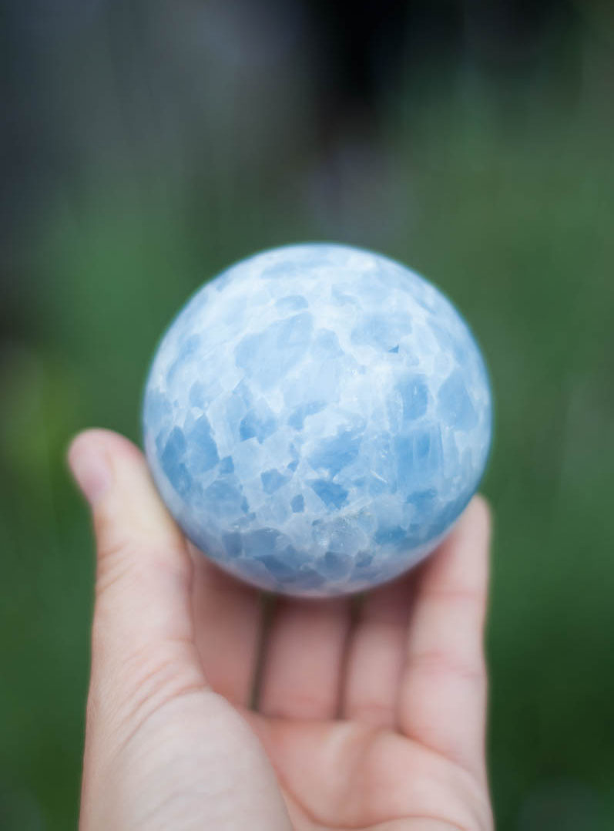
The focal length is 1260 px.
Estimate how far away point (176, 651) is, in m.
0.25
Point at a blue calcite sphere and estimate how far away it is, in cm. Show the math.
Position in the image: (318, 418)
Opposite edges: (256, 583), (378, 254)
Apparent span = √((378 - 256)² + (583 - 254)²) = 351 px
Actual span ≈ 7.0 cm
Depth = focal length · actual span / apparent span = 1260 · 7.0 / 351 = 25.1 cm
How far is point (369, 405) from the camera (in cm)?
24.6
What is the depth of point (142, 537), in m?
0.26
